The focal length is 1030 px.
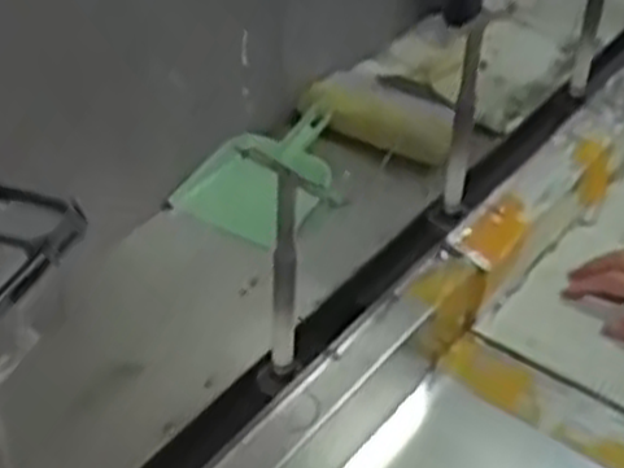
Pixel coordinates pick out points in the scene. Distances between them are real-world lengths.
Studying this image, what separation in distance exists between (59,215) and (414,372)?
452mm

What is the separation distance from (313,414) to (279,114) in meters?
0.40

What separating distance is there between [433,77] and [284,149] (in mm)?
252

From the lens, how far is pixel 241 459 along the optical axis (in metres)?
0.80

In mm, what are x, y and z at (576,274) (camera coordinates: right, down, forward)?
(252, 39, 990)

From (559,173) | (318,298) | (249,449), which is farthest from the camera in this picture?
(559,173)

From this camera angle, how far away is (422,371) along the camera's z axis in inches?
35.39

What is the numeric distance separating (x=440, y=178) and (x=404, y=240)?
0.245 ft

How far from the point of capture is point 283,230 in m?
0.72

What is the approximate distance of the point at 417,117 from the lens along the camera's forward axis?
1.05 meters

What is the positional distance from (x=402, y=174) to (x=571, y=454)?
293 mm

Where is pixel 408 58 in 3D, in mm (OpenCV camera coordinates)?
(108, -197, 1168)

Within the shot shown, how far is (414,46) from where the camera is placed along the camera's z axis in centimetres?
113.7

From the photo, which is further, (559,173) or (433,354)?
(559,173)

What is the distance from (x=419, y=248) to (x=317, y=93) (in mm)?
198

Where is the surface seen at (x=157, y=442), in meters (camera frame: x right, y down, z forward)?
(-0.110, 0.149, 0.731)

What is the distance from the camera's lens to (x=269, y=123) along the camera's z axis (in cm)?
107.7

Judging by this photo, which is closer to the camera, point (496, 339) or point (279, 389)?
point (279, 389)

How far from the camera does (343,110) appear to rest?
43.20 inches

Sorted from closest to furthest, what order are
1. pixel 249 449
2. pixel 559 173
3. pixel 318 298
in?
pixel 249 449 → pixel 318 298 → pixel 559 173

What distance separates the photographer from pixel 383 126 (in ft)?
3.54

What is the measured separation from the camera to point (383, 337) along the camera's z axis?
33.76 inches
